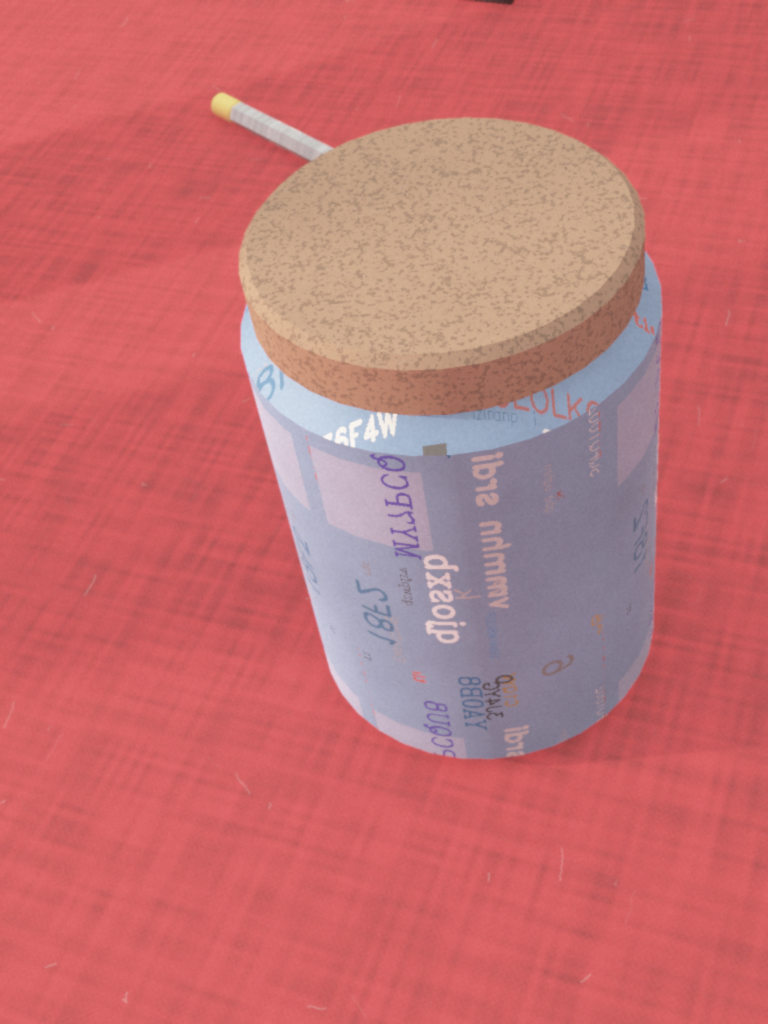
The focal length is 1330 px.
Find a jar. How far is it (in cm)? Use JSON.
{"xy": [464, 424], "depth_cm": 24.4}
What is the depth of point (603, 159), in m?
0.267
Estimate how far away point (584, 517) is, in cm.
26.8
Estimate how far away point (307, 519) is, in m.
0.282
